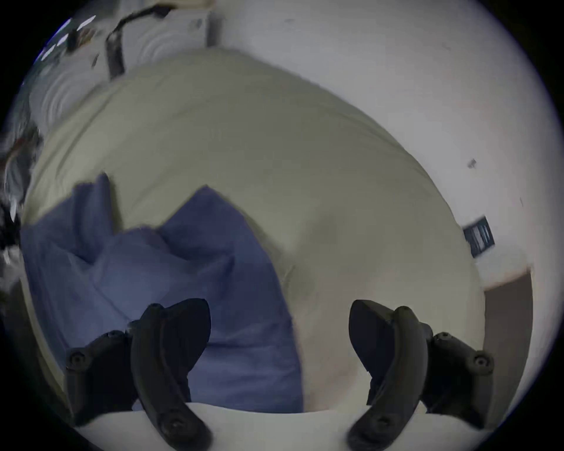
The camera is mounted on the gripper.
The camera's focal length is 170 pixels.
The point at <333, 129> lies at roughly 32.7 cm from the camera.
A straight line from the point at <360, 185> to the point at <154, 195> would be 31.1 cm long.
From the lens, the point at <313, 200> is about 21.9 cm away.
